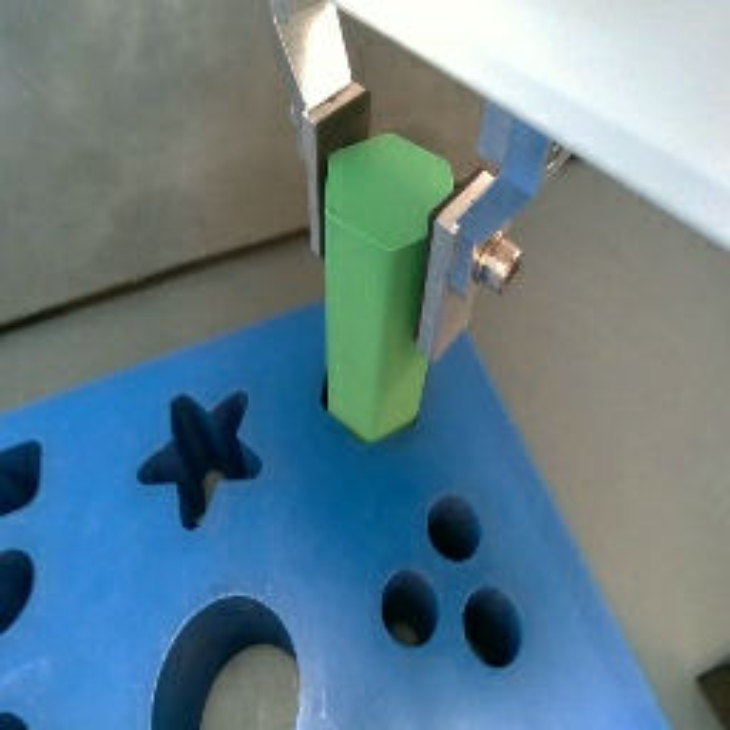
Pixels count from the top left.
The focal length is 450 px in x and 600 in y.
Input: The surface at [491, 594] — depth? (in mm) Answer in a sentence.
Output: Relative to the camera, the surface at [491, 594] sits at a depth of 148 mm.
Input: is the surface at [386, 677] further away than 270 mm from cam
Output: no
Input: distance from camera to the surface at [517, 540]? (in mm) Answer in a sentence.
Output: From the lens, the surface at [517, 540] is about 153 mm away.
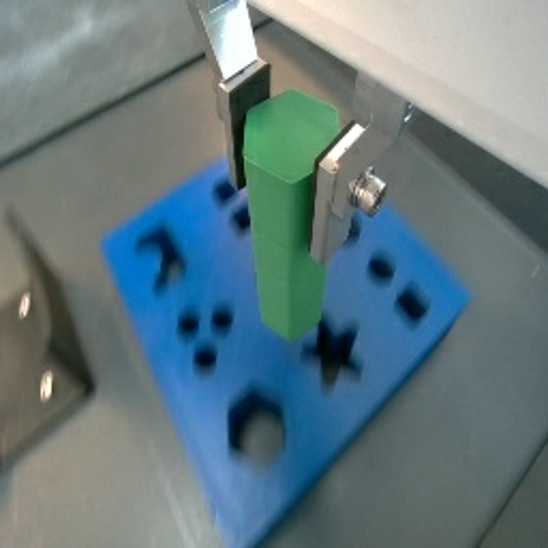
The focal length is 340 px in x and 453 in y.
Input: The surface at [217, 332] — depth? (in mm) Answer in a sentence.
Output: Relative to the camera, the surface at [217, 332] sits at a depth of 259 mm.
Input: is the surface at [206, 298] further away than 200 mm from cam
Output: yes
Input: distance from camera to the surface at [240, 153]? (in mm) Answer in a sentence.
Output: From the lens, the surface at [240, 153] is about 139 mm away.
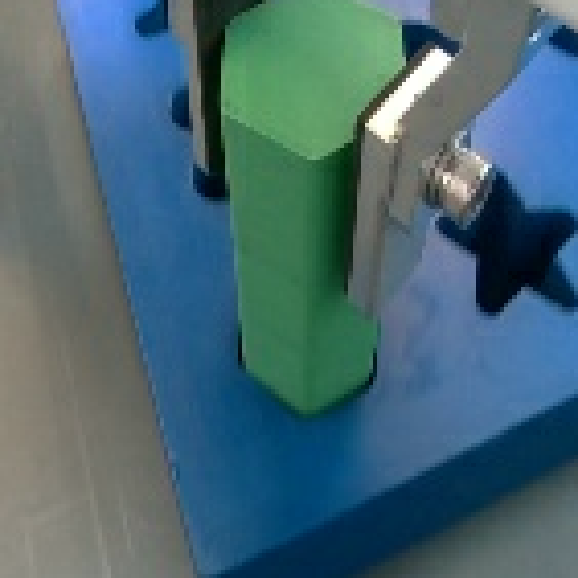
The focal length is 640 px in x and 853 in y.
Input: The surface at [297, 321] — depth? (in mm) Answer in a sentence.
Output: Relative to the camera, the surface at [297, 321] sits at a depth of 147 mm.
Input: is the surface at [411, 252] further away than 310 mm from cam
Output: no
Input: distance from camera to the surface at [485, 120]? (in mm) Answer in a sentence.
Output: From the lens, the surface at [485, 120] is about 227 mm away.
